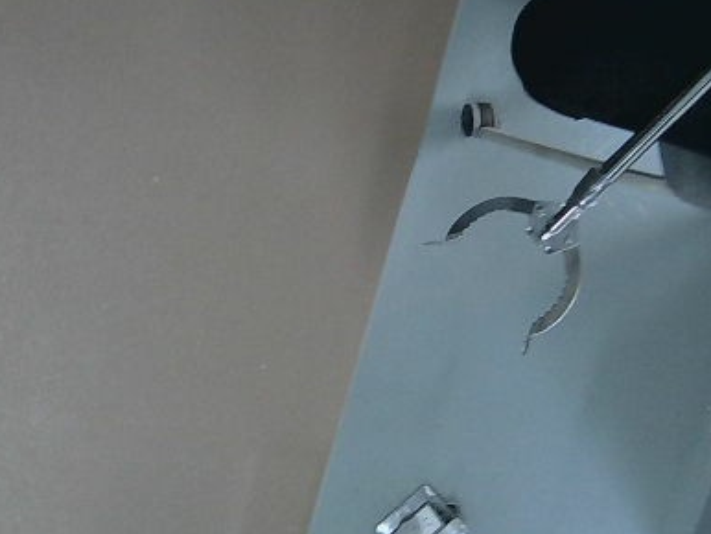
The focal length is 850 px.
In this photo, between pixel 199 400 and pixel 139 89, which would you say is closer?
pixel 139 89

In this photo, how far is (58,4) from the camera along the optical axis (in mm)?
290

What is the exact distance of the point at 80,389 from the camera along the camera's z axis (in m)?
0.34

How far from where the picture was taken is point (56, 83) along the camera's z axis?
299 millimetres

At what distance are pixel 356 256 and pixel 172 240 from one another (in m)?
0.07

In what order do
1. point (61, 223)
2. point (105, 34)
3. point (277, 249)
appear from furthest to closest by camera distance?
point (277, 249)
point (61, 223)
point (105, 34)

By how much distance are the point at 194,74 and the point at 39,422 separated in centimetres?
15.4

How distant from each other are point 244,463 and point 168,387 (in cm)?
5.0

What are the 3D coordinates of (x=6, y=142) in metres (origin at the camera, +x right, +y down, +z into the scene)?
(-0.123, -0.044, 0.303)

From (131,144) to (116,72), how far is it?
0.03 metres

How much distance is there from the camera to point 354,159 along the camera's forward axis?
1.111ft

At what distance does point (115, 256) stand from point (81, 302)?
23mm

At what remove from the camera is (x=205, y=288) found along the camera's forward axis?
0.34 meters

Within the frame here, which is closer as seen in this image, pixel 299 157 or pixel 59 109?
pixel 59 109

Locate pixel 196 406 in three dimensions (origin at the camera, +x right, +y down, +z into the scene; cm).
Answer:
(-6.7, 5.8, 35.7)

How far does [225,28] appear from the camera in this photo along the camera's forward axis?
0.31 meters

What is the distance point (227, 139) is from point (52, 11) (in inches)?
2.91

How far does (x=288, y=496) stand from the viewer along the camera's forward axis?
0.38 metres

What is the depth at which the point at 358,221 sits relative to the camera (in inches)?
13.68

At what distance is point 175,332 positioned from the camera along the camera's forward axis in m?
0.34

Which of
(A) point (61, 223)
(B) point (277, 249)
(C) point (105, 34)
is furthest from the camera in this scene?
(B) point (277, 249)

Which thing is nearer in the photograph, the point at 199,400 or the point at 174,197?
the point at 174,197

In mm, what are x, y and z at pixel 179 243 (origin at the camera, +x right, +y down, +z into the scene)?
(-69, -9, 332)
